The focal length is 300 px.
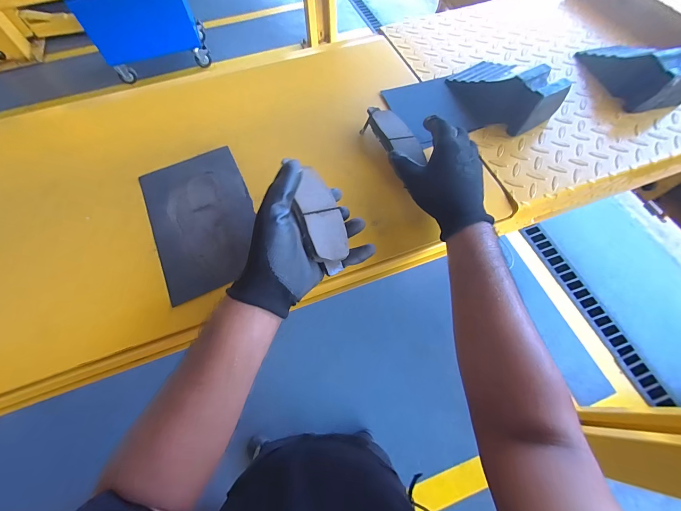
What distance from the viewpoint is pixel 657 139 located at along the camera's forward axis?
47.2 centimetres

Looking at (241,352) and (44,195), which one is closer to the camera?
(241,352)

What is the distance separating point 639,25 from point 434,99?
0.548 metres

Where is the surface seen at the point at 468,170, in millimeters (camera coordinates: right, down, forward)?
(152, -100, 354)

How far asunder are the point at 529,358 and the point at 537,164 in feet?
1.019

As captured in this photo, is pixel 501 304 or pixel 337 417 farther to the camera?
pixel 337 417

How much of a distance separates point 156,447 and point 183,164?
38.1cm

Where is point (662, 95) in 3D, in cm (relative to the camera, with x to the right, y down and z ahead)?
(50.6, -25.1, 47.1)

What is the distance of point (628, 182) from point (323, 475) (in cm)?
65.5

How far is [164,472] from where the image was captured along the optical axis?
0.259 m

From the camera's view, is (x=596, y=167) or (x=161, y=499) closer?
(x=161, y=499)

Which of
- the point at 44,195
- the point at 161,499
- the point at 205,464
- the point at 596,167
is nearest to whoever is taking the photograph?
the point at 161,499

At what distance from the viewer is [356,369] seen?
1.402m

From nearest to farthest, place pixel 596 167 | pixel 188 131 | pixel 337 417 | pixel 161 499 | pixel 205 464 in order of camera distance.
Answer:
pixel 161 499 → pixel 205 464 → pixel 596 167 → pixel 188 131 → pixel 337 417

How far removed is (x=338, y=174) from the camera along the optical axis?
45.3 cm

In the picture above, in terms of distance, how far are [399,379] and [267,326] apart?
46.51 inches

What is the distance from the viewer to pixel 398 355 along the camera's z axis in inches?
53.55

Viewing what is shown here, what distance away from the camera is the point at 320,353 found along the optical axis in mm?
1439

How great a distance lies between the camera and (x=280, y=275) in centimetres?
29.2

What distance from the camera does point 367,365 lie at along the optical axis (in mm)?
1392

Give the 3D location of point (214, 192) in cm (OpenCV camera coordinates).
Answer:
(-18.5, -9.3, 44.2)

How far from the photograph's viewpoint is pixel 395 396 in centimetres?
132.1

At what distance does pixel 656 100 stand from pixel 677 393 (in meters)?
1.678
